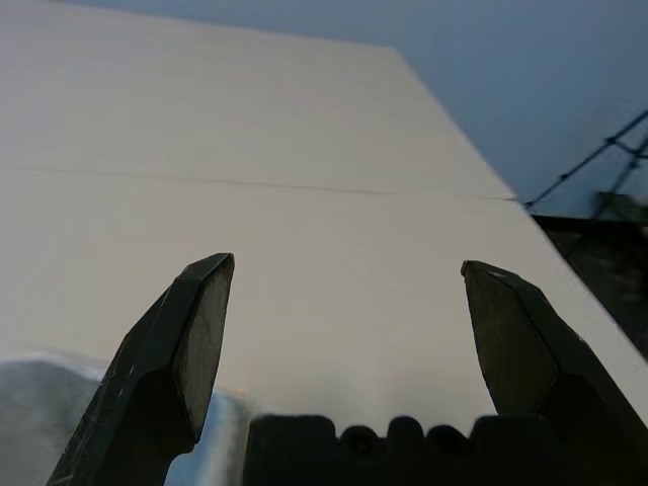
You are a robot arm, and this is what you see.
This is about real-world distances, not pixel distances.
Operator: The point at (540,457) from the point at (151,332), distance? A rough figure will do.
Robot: approximately 7 cm
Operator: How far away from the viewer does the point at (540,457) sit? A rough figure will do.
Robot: approximately 6 cm
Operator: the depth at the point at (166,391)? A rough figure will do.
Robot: approximately 7 cm
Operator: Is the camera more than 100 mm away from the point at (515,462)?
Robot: no
